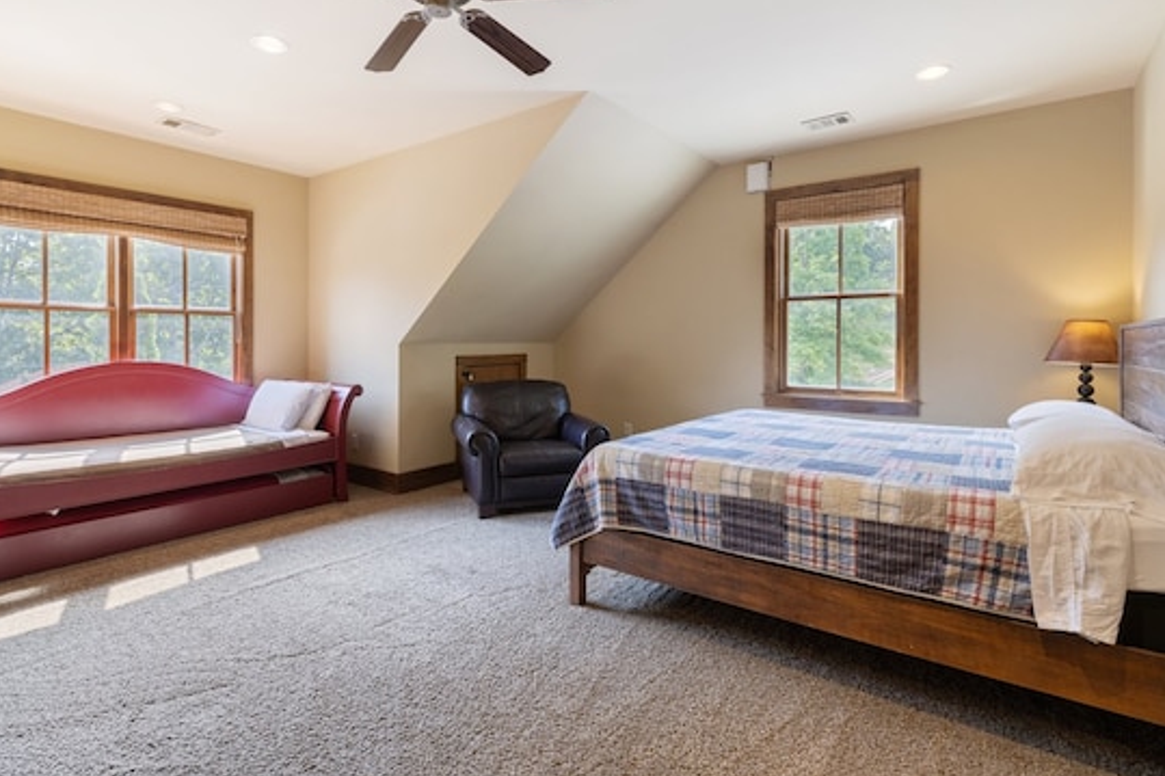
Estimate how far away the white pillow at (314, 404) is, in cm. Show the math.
Opposite edges: (324, 383), (306, 431)
True size ≈ 38.1 cm
Apparent size = √((324 − 306)² + (431 − 383)²) = 51 px
Focal length ≈ 570 px
Depth = focal length × true size ÷ apparent size = 570 × 38.1 ÷ 51 = 425.8 cm
